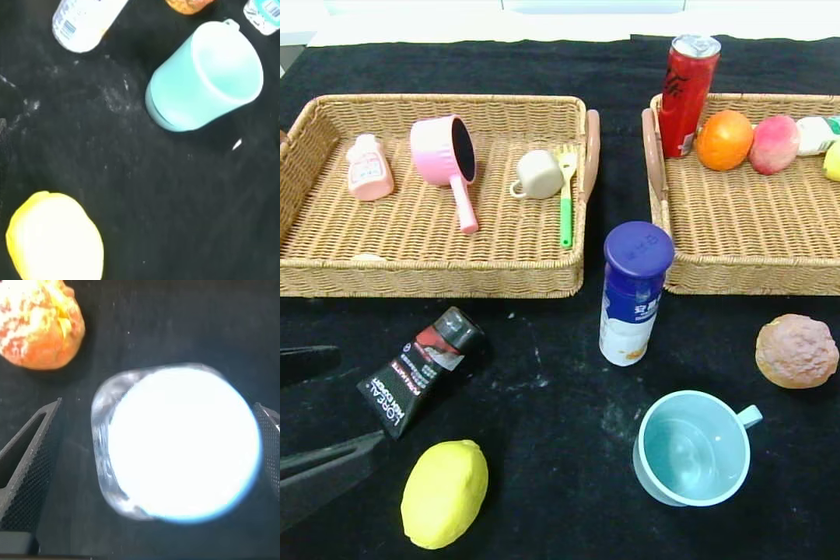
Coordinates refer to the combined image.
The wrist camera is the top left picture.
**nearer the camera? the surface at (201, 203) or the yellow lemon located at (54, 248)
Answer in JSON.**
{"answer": "yellow lemon located at (54, 248)"}

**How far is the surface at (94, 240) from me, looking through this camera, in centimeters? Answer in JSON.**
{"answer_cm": 25.0}

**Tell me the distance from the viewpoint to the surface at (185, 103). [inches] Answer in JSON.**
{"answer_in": 13.1}

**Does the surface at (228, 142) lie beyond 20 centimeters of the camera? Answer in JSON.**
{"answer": true}

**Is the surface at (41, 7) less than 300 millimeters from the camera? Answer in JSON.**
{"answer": false}

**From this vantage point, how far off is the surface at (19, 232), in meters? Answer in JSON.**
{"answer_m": 0.232}

